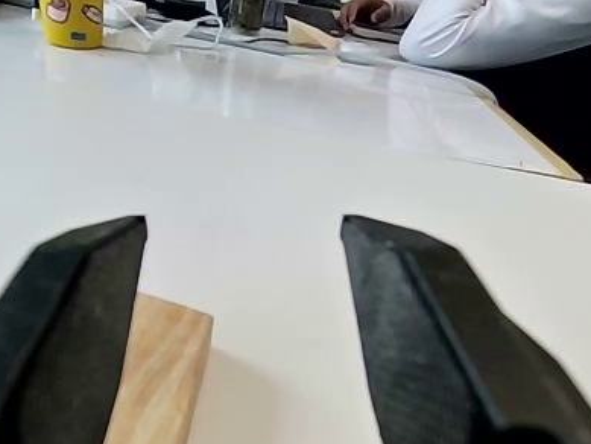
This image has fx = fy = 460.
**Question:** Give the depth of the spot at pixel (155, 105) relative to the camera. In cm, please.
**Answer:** Approximately 40.0 centimeters

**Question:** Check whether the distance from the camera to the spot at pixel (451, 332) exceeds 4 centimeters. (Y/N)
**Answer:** Y

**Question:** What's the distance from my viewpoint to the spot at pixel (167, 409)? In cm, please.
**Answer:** Approximately 13.5 centimeters

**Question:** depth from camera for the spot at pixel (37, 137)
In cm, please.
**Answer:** Approximately 30.1 centimeters

